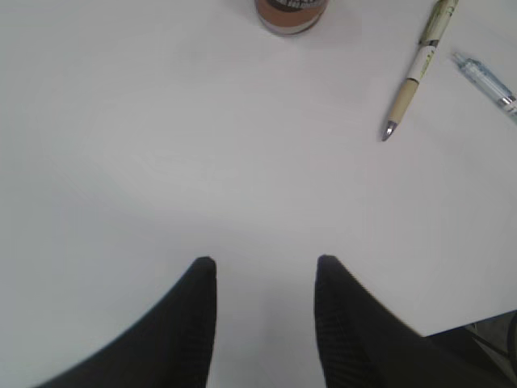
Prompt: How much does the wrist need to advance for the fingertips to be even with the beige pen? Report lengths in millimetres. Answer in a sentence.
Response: The axial distance from the jaws to the beige pen is 256 mm.

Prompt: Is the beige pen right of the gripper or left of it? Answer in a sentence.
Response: From the hand's current position, the beige pen is to the right.

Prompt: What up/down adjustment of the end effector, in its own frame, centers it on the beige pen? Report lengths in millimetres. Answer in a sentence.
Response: Relative to where the jaws point in the wrist view, the beige pen is 68 mm up.

